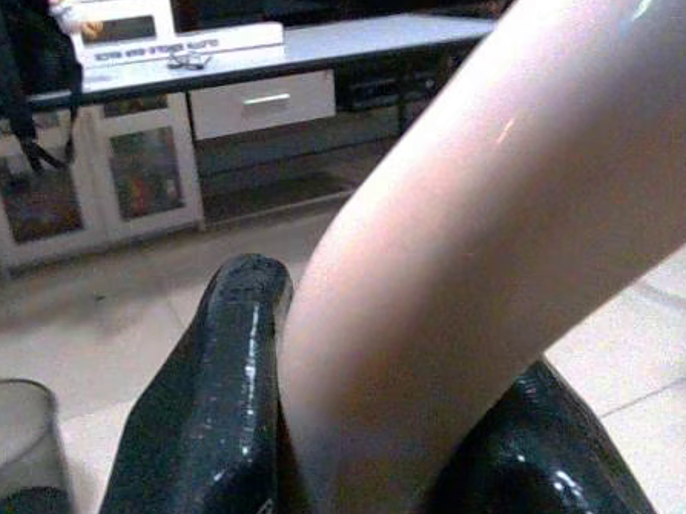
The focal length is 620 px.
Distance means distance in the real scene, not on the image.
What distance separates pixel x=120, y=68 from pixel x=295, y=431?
Approx. 1.457 metres.
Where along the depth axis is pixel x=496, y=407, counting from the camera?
Approx. 0.064 metres.
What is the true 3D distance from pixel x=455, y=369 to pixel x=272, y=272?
Approx. 0.033 metres.
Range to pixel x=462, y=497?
Approx. 0.064 metres.
